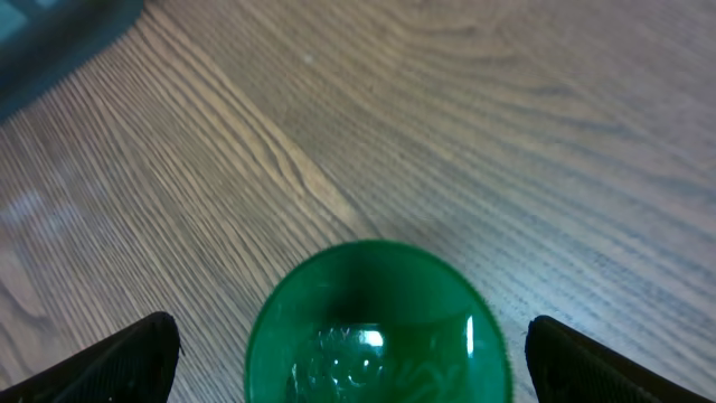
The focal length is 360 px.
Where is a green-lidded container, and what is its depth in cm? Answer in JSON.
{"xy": [376, 330], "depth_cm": 8.8}
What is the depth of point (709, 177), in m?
0.17
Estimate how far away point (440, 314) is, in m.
0.09
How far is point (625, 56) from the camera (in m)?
0.19
